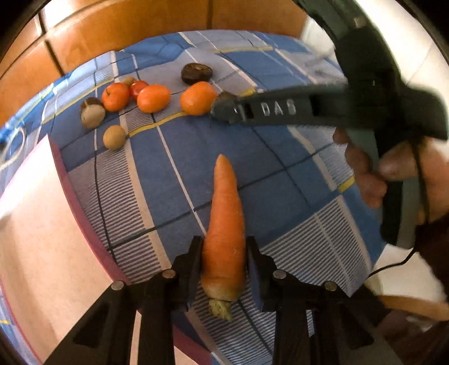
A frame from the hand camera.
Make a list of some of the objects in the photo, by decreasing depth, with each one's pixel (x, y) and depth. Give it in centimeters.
1. brown mushroom: [191, 73], 18.2 cm
2. red cherry tomato: [136, 87], 16.0 cm
3. brown mushroom: [93, 112], 14.4 cm
4. blue checkered tablecloth: [143, 182], 13.9 cm

